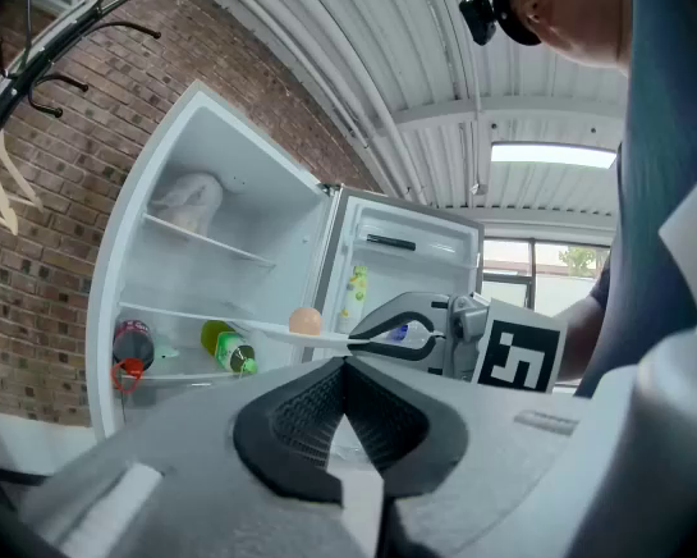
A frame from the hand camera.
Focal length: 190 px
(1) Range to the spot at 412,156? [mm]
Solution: 2057 mm
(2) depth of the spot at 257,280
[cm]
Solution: 66.2 cm
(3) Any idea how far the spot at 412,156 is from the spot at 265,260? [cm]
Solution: 231.3 cm
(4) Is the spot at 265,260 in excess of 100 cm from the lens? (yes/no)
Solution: No
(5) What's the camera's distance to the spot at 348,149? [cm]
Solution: 163.9 cm
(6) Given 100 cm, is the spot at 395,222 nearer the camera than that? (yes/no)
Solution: Yes
